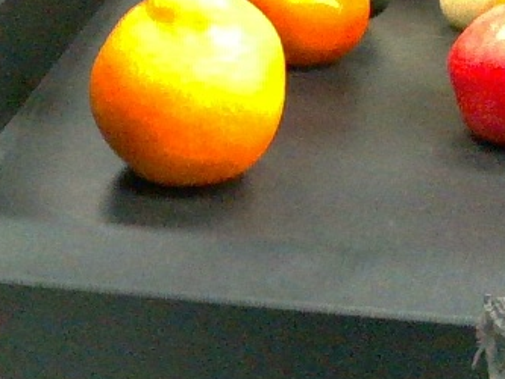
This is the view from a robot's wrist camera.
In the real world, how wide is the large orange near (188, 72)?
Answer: 9.0 centimetres.
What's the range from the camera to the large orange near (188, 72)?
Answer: 24.6 centimetres.
